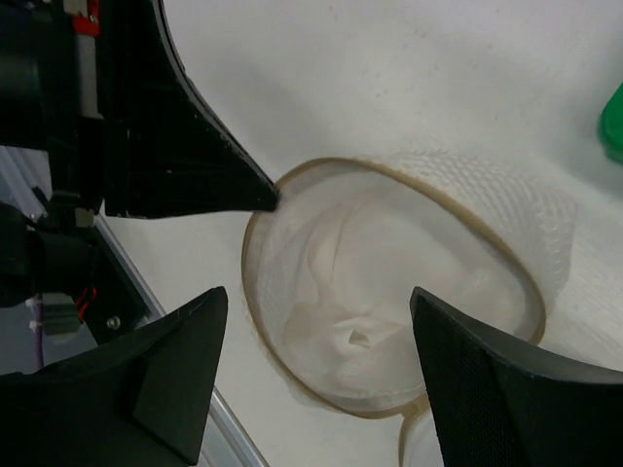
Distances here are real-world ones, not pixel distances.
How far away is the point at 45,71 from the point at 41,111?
0.020 metres

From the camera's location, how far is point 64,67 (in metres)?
0.129

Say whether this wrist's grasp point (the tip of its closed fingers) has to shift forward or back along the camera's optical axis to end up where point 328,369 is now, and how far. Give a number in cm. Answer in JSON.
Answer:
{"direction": "forward", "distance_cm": 8.2}

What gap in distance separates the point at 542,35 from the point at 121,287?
436 millimetres

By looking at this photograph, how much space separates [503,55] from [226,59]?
0.260m

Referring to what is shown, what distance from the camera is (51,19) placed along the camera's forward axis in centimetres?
12.1

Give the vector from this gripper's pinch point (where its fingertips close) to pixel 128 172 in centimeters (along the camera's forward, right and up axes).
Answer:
(1.9, -8.3, 4.8)

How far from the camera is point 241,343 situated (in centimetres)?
34.7

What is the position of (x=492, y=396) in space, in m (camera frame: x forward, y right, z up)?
(0.078, 0.036, -0.032)

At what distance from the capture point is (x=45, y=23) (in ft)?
0.397

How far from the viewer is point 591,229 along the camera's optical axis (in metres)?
0.251

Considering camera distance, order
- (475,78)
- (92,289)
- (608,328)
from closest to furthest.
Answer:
1. (608,328)
2. (475,78)
3. (92,289)

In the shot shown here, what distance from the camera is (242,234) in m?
0.358

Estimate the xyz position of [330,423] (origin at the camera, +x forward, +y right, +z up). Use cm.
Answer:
(30.6, 0.9, -14.8)

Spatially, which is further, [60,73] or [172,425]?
[60,73]

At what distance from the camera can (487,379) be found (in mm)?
81

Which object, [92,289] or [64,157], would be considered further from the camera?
[92,289]

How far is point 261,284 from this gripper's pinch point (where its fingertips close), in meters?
0.089

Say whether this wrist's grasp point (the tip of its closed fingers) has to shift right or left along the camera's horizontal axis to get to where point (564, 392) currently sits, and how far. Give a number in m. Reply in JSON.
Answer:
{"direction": "right", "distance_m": 0.037}

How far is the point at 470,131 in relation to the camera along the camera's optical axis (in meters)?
0.287

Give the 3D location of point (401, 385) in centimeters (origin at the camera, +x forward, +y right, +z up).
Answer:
(22.0, 4.7, -8.4)

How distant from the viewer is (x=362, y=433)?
296mm

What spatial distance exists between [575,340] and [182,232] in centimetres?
34.4

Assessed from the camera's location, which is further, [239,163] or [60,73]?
[239,163]

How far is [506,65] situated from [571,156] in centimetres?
8.3

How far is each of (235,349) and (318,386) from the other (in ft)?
0.457

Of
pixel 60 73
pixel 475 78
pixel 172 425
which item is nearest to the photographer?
pixel 172 425
